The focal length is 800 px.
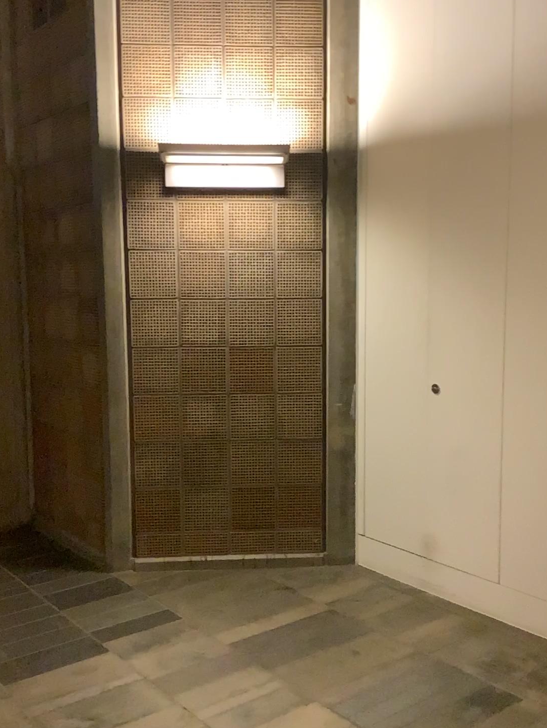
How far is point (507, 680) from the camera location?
3.04 m

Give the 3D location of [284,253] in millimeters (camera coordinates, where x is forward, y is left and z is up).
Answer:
(4194, -57, 573)

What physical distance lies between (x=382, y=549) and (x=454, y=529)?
51 cm

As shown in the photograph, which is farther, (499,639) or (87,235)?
(87,235)

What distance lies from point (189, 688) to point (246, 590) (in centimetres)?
100

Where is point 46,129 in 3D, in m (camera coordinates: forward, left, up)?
(4.58, 1.29, 1.33)

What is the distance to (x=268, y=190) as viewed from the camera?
13.6 feet

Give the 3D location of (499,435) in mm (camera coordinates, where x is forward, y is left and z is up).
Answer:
(3562, -1008, -319)

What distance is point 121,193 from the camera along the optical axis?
4.11 m

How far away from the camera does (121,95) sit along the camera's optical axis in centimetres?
404

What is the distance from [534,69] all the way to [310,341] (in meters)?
1.69

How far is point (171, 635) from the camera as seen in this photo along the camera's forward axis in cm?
346

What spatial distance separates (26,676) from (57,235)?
246cm

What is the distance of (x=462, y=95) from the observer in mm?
3598

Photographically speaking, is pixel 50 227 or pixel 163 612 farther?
pixel 50 227

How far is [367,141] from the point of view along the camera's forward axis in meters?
4.09

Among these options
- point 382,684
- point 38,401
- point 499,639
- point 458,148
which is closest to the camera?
point 382,684

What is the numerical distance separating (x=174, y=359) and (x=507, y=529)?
185cm

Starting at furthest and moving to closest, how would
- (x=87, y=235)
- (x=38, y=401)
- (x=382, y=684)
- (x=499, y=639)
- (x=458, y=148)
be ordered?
(x=38, y=401), (x=87, y=235), (x=458, y=148), (x=499, y=639), (x=382, y=684)

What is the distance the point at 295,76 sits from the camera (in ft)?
13.4

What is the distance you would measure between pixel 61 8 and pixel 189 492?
2.72 metres

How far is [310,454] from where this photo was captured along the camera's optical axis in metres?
4.31

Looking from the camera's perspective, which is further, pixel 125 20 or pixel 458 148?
pixel 125 20
